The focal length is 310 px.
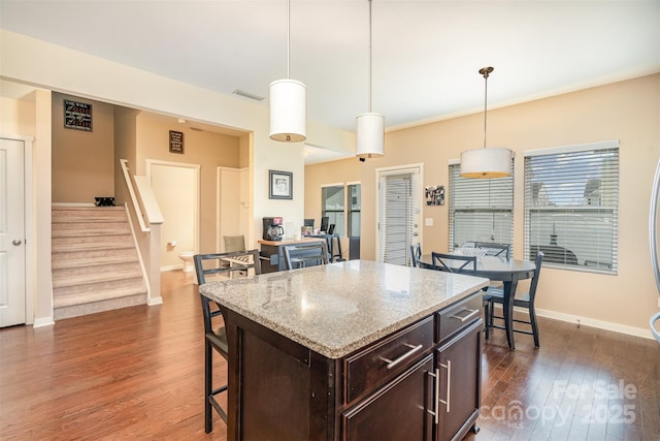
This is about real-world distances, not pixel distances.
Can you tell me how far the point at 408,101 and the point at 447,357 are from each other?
3.50m

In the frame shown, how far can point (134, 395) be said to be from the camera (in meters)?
2.15

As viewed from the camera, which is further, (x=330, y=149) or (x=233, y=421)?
(x=330, y=149)

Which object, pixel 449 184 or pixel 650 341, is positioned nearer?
pixel 650 341

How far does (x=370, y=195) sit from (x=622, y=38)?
3682 millimetres

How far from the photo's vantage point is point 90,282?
13.1 ft

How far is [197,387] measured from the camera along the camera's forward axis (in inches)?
88.4

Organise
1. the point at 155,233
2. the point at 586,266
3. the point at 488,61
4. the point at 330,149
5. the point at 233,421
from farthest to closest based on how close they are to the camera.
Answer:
the point at 330,149, the point at 155,233, the point at 586,266, the point at 488,61, the point at 233,421

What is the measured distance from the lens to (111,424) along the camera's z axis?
1.86 meters

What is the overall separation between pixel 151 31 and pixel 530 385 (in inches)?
163

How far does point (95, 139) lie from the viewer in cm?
563

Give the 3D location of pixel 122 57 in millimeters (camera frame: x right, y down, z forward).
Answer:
(-2055, -1612, 3078)

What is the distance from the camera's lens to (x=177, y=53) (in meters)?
2.99

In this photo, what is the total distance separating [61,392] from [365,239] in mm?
4534

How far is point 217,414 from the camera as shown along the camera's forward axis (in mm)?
1979

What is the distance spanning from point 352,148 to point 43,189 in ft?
14.4

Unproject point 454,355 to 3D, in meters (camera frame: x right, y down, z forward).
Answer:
(0.61, 0.66, 1.52)

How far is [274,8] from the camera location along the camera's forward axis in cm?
231

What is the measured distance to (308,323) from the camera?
110cm

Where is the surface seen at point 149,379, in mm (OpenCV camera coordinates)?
(-1361, 1194, 2340)

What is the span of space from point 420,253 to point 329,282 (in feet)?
7.18

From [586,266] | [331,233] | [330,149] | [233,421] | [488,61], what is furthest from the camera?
[331,233]

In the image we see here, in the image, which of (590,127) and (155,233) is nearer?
(590,127)
